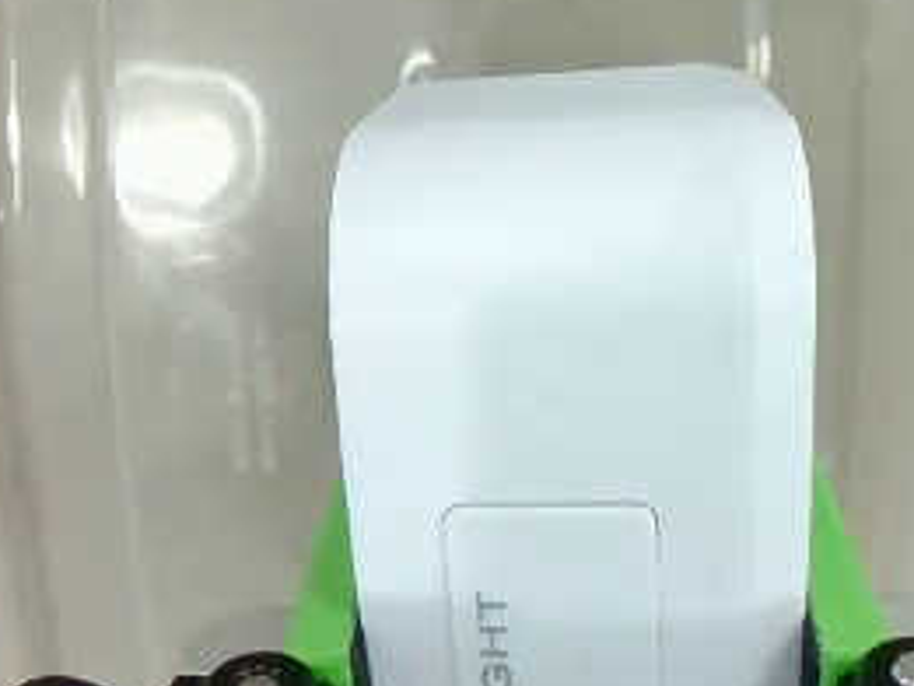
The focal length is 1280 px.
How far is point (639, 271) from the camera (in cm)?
11.0
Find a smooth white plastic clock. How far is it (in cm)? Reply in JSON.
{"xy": [565, 358], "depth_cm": 11.1}
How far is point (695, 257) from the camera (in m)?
0.109
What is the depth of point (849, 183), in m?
0.227
